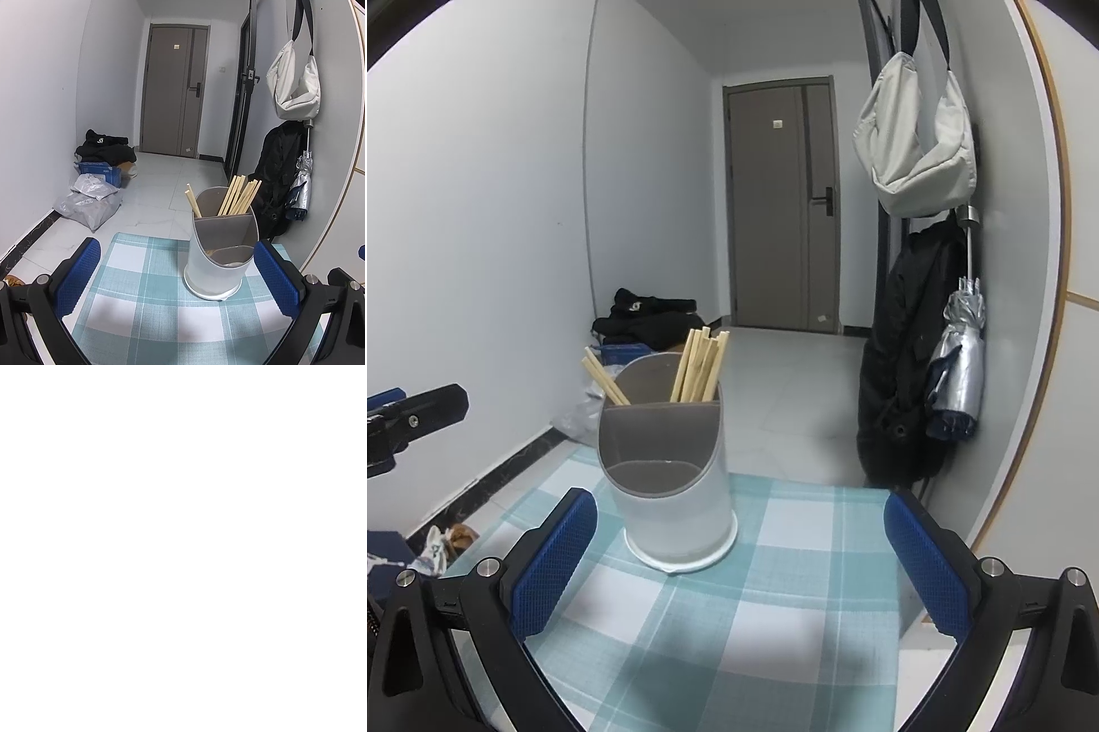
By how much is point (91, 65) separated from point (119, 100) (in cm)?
73.8

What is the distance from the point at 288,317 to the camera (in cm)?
22.9

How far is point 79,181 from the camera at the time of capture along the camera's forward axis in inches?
45.88

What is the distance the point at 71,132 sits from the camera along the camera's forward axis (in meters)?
1.099

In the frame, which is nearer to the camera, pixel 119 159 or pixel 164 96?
pixel 119 159

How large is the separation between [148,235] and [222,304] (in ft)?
2.701

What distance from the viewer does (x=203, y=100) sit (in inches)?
90.72

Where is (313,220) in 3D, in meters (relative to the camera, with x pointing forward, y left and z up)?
(0.464, -0.418, -0.117)

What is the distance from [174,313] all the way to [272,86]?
0.654 metres

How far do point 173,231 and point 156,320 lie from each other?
2.896ft

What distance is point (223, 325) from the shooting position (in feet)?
0.753

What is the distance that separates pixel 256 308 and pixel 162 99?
255.0 centimetres

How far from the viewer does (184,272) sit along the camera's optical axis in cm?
34.0

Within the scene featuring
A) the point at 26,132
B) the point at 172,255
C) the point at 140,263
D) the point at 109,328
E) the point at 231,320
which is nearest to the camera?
the point at 109,328

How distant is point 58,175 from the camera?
1014mm

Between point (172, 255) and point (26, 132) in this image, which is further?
point (26, 132)

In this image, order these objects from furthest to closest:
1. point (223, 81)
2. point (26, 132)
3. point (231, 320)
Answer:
point (223, 81), point (26, 132), point (231, 320)

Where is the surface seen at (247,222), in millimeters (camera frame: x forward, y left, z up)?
(295, -112, -66)

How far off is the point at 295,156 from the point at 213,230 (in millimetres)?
426

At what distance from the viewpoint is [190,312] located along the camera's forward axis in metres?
0.254

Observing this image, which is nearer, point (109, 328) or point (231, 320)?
point (109, 328)

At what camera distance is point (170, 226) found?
3.768 ft

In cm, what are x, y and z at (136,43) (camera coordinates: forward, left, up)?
(181.8, 57.2, 183.1)
